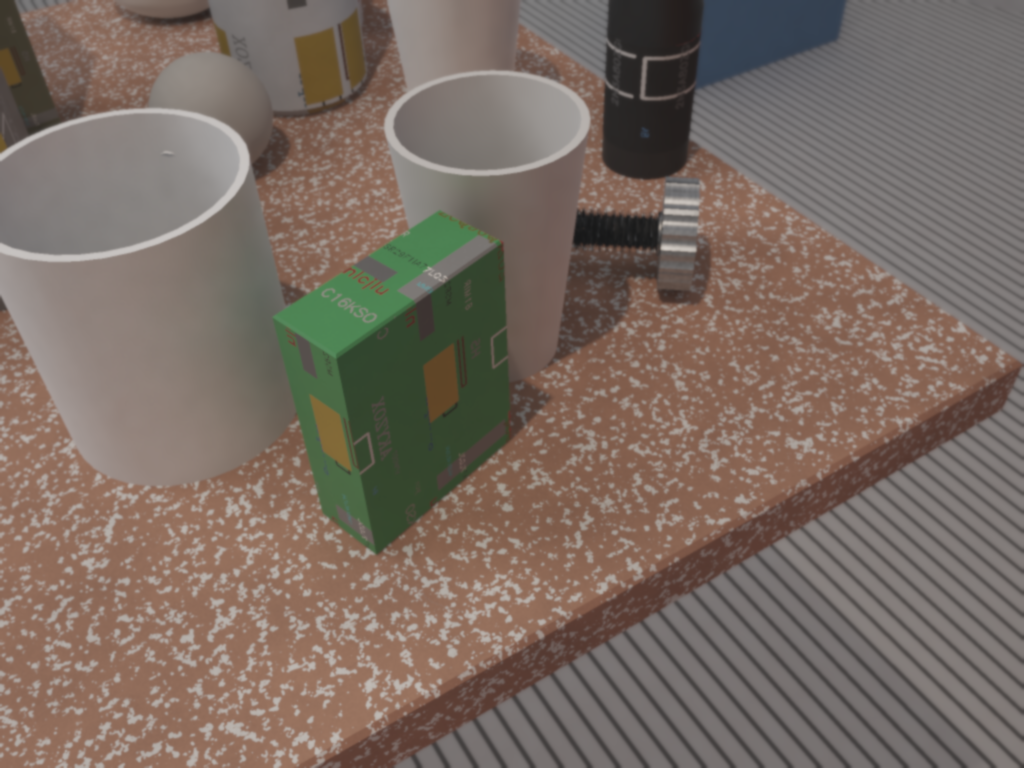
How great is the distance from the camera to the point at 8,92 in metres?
0.428

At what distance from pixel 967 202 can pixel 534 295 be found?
183.0 cm

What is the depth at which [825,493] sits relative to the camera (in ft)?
1.207

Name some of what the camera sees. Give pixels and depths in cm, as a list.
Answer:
- bolt [651,232]: 41.5 cm
- box [401,375]: 29.9 cm

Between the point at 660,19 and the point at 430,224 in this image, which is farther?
the point at 660,19

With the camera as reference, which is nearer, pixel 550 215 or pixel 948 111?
pixel 550 215

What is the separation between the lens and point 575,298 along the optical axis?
0.432 metres

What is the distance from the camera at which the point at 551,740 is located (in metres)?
1.169

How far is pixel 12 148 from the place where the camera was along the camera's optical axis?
33.6cm

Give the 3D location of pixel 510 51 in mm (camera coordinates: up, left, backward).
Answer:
(167, 1, -497)

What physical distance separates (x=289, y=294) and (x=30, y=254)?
0.502 ft

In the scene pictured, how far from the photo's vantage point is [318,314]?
28.5 centimetres

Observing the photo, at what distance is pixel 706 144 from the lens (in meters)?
2.111

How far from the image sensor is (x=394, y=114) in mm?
345

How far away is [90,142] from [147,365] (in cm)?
9.3

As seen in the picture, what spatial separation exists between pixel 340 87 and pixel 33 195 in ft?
0.771

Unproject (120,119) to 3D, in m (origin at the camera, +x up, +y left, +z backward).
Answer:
(0.094, 0.140, -0.352)

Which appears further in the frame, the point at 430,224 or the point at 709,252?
the point at 709,252
